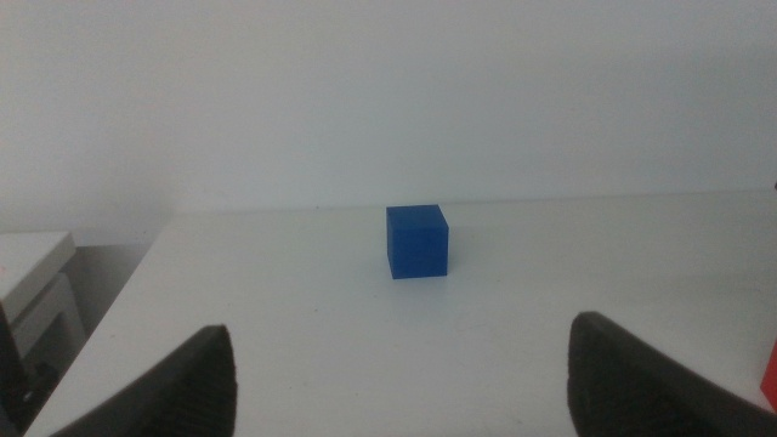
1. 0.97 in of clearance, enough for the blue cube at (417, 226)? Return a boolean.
false
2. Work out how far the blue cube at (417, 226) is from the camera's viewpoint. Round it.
19 in
